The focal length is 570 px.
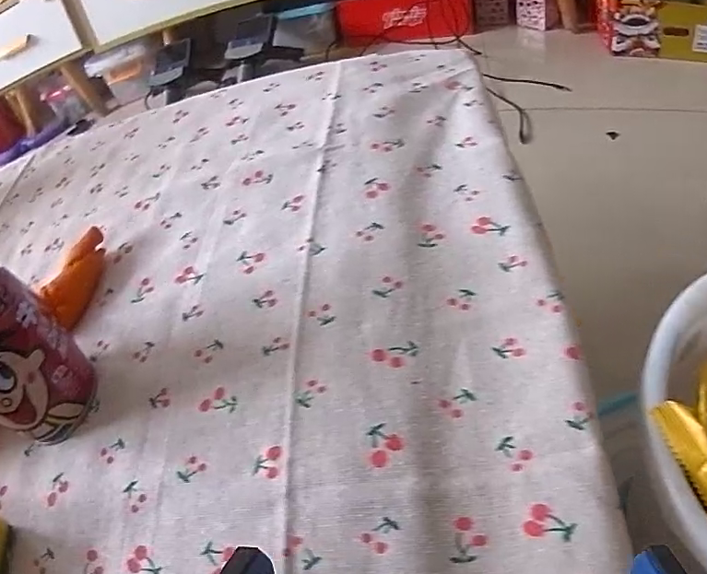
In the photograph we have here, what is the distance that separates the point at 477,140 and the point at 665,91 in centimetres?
78.5

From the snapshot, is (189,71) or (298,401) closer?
(298,401)

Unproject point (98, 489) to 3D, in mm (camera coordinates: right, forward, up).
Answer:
(-116, 221, -82)

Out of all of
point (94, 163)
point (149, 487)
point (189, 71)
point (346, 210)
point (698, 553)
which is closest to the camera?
point (698, 553)

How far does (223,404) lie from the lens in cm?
23.3

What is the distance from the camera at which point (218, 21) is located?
1.128 metres

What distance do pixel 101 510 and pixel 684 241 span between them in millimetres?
696

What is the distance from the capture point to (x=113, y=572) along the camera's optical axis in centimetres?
19.4

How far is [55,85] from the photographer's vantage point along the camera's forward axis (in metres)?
1.257

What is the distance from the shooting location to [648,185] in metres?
0.720

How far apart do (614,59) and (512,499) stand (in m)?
1.061

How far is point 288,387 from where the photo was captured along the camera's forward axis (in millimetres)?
231

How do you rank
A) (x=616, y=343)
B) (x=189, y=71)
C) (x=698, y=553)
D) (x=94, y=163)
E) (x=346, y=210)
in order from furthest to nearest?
(x=189, y=71)
(x=616, y=343)
(x=94, y=163)
(x=346, y=210)
(x=698, y=553)

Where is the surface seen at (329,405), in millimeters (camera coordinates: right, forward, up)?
(-10, 220, -46)

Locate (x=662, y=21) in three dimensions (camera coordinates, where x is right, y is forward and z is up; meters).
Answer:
(0.559, 0.912, 0.556)

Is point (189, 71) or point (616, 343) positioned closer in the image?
point (616, 343)

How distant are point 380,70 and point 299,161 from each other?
11.5 centimetres

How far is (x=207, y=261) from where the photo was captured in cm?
29.7

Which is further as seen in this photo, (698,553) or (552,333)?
(552,333)

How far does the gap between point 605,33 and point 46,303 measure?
1108 mm

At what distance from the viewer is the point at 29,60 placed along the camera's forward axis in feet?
3.661

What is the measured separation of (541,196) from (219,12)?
80.9 cm

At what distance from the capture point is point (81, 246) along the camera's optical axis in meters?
0.314
